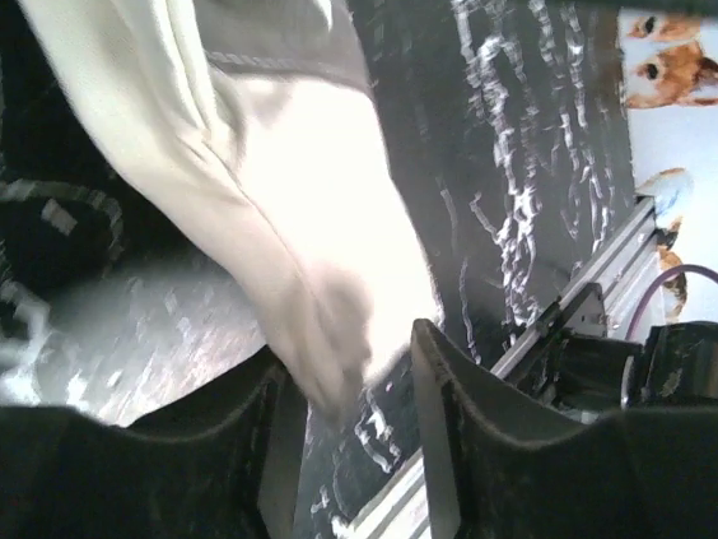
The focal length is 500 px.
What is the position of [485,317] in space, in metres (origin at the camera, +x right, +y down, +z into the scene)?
(0.089, 0.034, 0.348)

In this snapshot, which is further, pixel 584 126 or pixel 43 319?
pixel 584 126

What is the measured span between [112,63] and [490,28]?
0.925 feet

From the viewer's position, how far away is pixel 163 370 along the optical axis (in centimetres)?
19.0

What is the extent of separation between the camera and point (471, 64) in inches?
12.49

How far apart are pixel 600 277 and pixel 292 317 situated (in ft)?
1.468

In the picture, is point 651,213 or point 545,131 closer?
point 545,131

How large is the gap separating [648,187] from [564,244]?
0.251 metres

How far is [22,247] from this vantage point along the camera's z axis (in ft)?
0.512

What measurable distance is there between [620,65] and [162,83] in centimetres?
52.5

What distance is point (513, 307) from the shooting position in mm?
375

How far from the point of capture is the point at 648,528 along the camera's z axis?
3.2 cm

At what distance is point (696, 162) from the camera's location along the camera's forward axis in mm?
552

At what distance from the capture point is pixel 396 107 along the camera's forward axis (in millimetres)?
271

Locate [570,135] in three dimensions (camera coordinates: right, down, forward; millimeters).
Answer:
(183, -116, 426)

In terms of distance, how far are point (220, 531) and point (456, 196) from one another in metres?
0.272

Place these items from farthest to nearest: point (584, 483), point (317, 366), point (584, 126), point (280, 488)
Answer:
point (584, 126) → point (317, 366) → point (280, 488) → point (584, 483)

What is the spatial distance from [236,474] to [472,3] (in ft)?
1.082

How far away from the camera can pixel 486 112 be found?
33.3 centimetres

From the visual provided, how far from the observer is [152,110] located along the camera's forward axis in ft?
0.393

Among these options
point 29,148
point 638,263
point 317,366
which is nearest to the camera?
point 317,366

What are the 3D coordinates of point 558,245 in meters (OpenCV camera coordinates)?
(0.169, -0.021, 0.421)

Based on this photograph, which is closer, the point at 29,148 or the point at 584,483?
the point at 584,483
